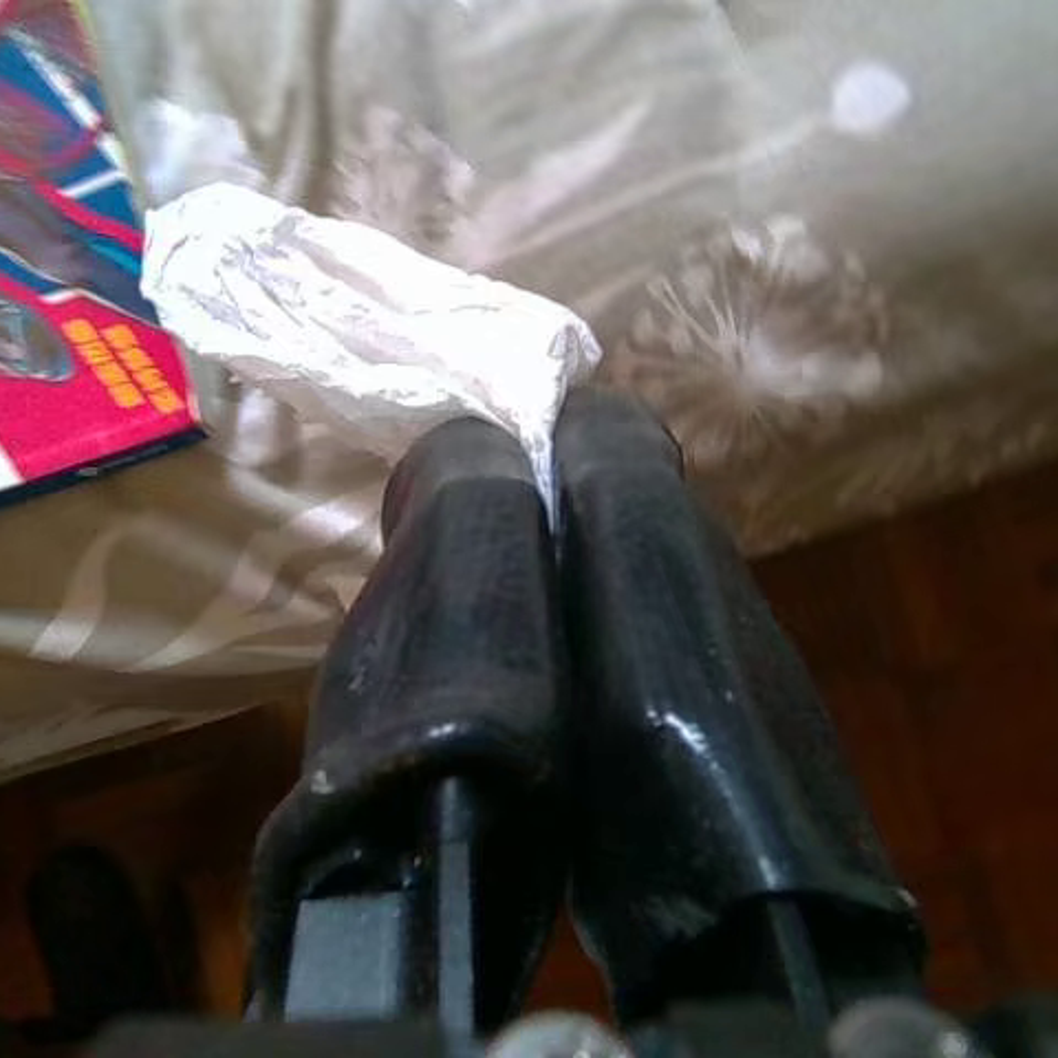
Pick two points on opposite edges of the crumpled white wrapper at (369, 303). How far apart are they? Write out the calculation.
Physical span ≈ 2.4 cm
Edge pixels: (323, 423), (394, 239)
Span in pixels = √((394 − 323)² + (423 − 239)²) = 197 px
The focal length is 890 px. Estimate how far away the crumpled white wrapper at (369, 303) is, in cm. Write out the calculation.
Depth = focal length × physical span / span in pixels = 890 × 2.4 / 197 = 10.8 cm
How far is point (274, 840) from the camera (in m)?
0.070
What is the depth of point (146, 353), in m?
0.239
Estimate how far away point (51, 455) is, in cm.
23.8
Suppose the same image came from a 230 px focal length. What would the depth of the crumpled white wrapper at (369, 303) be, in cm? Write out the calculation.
Depth = focal length × physical span / span in pixels = 230 × 2.4 / 197 = 2.8 cm
